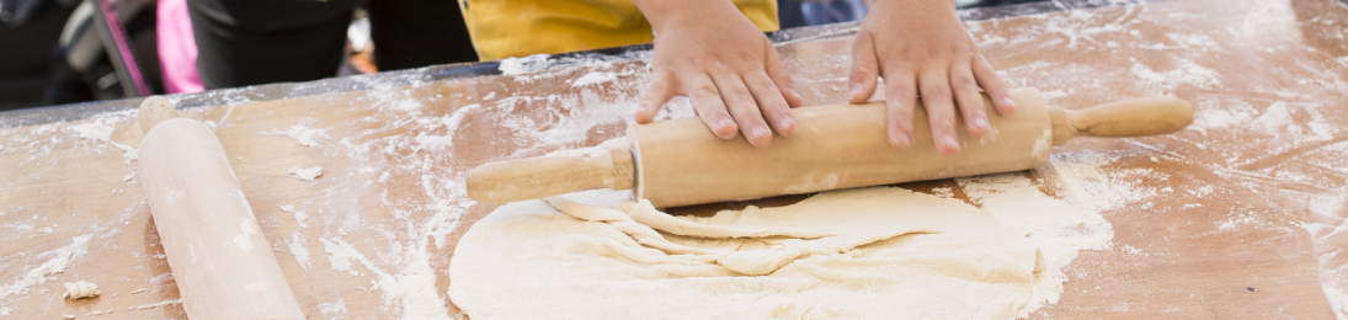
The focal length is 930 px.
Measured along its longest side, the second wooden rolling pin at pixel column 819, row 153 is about 43.2cm.
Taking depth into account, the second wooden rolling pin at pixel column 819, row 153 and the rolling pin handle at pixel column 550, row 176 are 15.8cm apart.
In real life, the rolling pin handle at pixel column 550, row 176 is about 9.5cm long.
